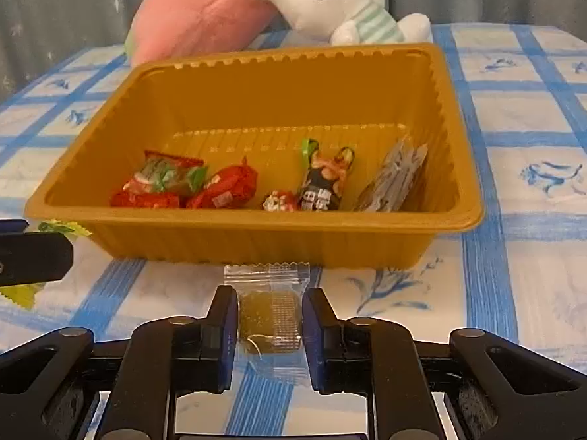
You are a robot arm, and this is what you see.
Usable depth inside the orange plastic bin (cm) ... 6.5
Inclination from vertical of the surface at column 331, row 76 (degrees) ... 11
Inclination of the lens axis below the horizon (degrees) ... 39
